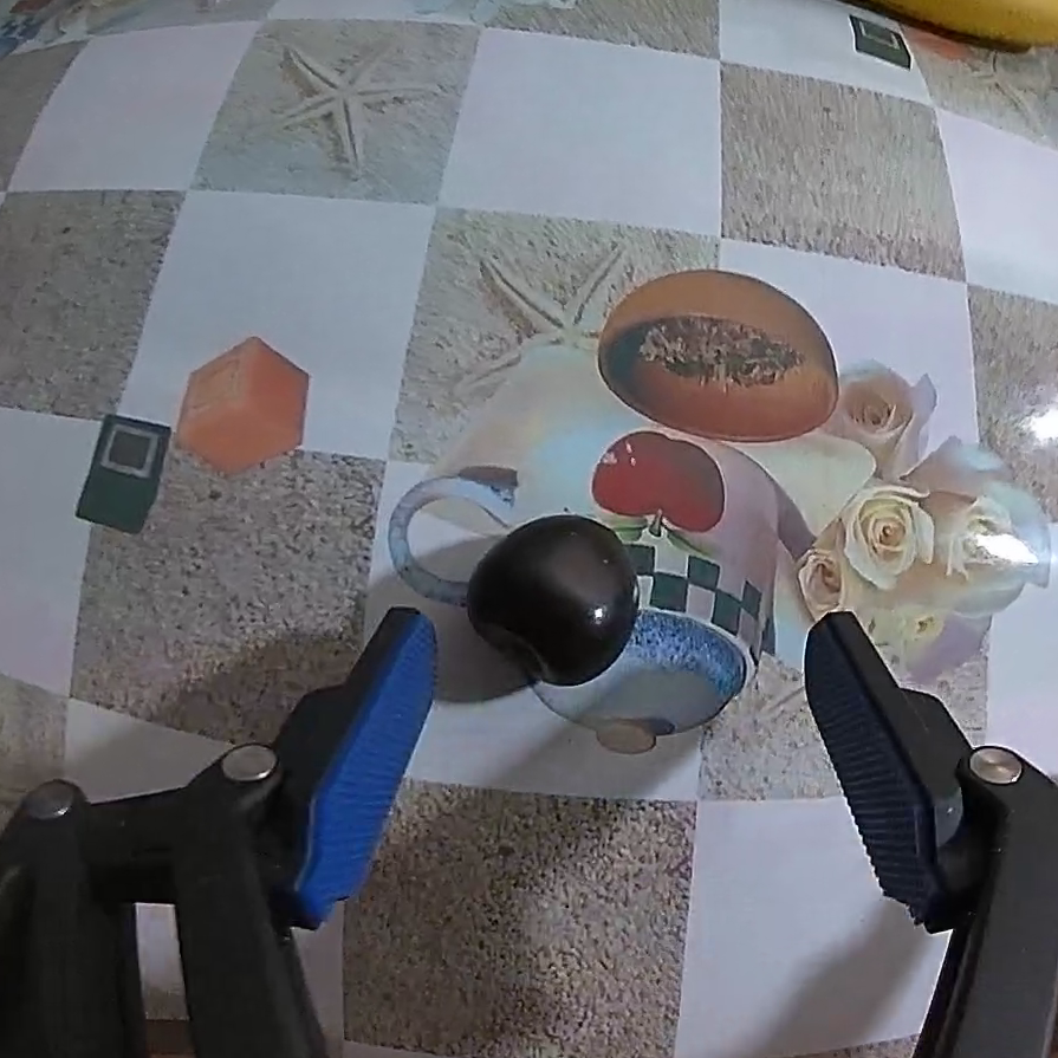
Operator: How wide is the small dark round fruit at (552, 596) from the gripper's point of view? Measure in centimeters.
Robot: ~2.8 cm.
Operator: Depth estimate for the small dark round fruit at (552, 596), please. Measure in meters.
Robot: ~0.115 m.
